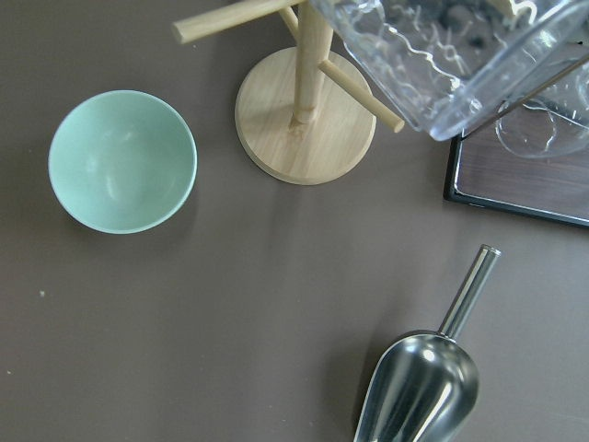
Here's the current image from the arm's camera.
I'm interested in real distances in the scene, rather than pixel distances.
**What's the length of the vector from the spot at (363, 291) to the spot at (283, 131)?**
186 millimetres

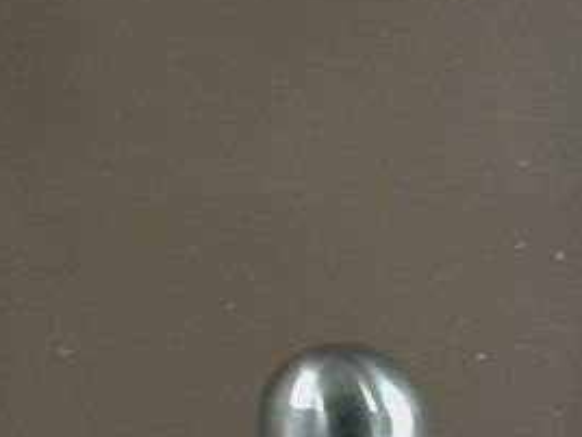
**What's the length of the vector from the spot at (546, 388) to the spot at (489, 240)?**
50 millimetres

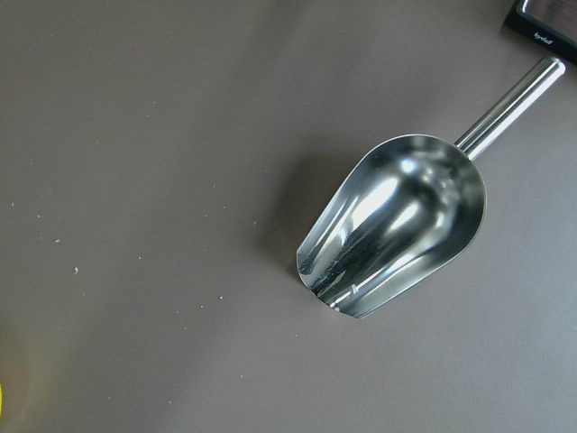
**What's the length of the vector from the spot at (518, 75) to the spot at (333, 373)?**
288 millimetres

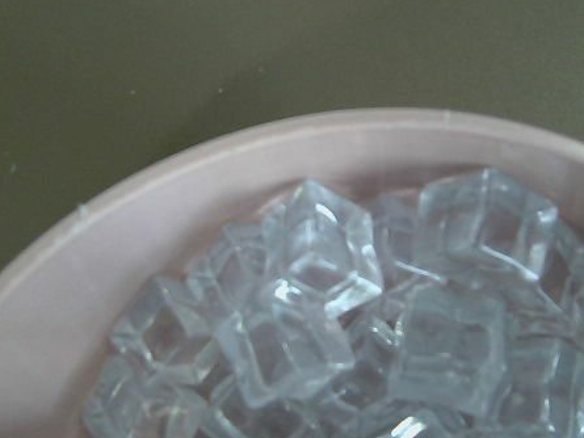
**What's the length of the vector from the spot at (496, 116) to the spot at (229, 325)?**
123 millimetres

